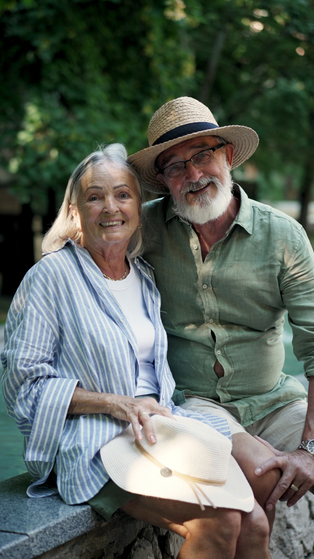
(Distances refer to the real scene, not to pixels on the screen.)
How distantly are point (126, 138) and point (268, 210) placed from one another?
4741mm

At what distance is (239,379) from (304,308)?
447 mm

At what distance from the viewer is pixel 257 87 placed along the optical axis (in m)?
10.8

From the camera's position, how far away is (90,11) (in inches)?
269

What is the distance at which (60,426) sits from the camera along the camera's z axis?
2072 millimetres

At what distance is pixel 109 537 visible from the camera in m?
2.12

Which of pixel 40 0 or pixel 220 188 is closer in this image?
pixel 220 188

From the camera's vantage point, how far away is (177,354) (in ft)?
9.05

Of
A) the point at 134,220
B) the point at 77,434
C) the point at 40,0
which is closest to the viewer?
the point at 77,434

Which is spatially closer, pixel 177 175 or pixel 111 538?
pixel 111 538

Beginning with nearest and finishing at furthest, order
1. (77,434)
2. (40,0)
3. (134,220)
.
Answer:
(77,434) < (134,220) < (40,0)

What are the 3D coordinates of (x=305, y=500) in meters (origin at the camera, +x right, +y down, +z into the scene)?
(0.74, 1.10, 2.87)

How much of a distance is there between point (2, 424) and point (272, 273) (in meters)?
2.10

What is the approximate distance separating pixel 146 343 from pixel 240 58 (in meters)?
9.99

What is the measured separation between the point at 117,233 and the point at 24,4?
4.78 meters

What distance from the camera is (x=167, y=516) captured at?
194 cm

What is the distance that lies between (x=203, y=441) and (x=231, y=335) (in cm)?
76

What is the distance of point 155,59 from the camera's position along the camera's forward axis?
7570 mm

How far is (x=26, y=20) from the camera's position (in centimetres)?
660

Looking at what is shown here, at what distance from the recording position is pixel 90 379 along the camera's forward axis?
7.13 feet

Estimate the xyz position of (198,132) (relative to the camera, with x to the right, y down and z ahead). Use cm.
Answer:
(18, -64, 251)

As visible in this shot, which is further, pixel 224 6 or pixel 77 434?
pixel 224 6

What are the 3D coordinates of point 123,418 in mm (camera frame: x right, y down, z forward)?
(-118, 492, 2037)
